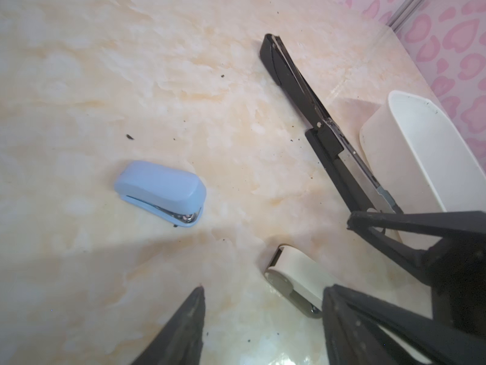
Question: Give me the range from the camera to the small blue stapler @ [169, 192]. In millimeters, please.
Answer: 135

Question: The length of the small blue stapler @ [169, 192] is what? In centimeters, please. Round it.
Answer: 6

